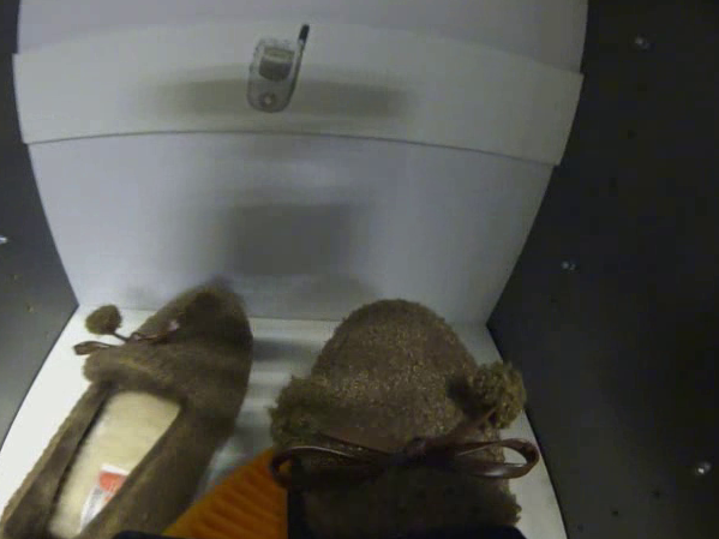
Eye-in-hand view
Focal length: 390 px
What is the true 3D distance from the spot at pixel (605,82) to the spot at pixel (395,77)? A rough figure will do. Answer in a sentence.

The estimated distance from the spot at pixel (395,77) to the spot at pixel (605,82) is 12 centimetres.

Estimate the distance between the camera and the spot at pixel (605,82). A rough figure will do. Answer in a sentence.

The spot at pixel (605,82) sits 16 centimetres from the camera.

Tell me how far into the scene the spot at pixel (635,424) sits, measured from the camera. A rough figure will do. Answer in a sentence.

Measured from the camera, the spot at pixel (635,424) is 14 centimetres away.

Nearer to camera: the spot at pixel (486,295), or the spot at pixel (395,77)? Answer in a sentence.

For the spot at pixel (486,295) versus the spot at pixel (395,77), closer to the camera is the spot at pixel (395,77).

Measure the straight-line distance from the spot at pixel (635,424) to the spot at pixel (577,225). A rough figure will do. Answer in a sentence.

distance from the spot at pixel (635,424) to the spot at pixel (577,225) is roughly 13 centimetres

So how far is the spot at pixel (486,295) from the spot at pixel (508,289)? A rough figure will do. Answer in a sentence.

A string stretched from the spot at pixel (486,295) to the spot at pixel (508,289) would measure 2 centimetres.

